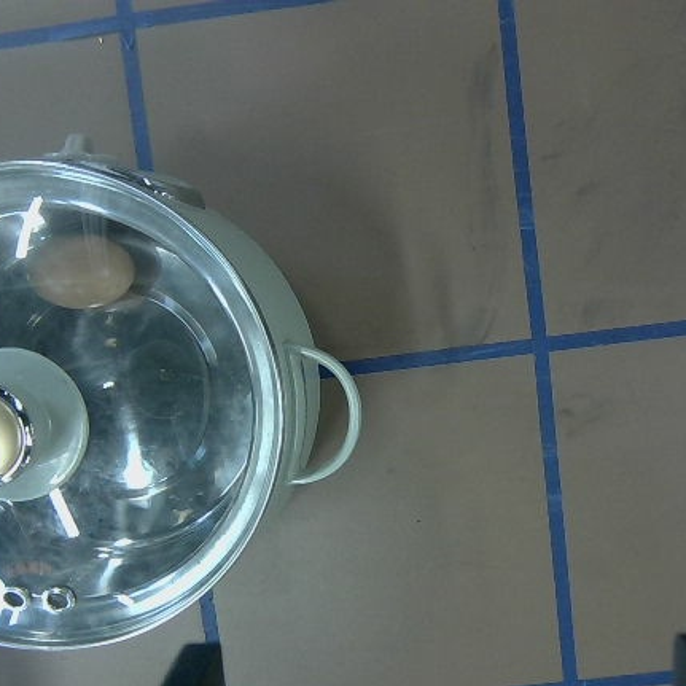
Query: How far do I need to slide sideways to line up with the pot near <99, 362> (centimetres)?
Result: Left by 18.5cm
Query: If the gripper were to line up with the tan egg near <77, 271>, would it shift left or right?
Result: Left
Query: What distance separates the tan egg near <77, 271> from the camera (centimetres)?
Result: 41.3cm
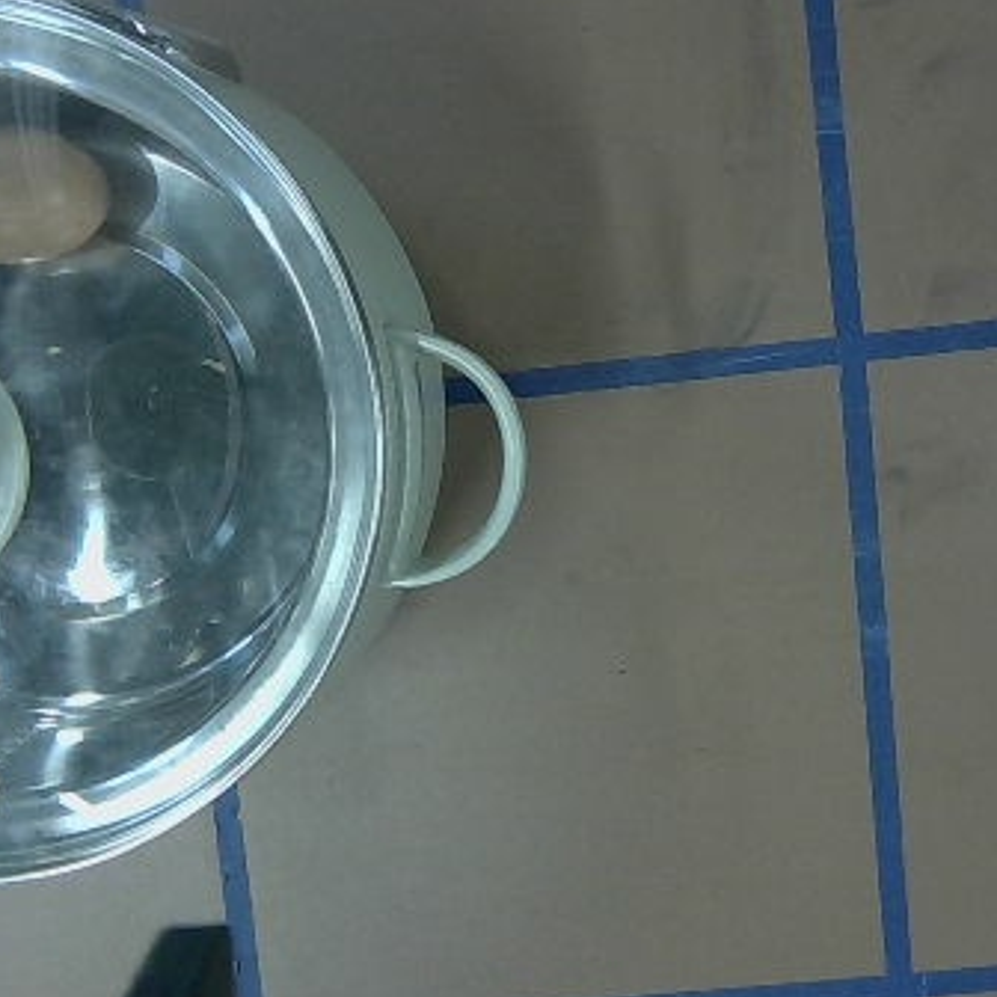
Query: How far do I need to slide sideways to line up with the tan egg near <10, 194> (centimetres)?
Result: Left by 17.5cm
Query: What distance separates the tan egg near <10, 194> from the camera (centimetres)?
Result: 41.7cm
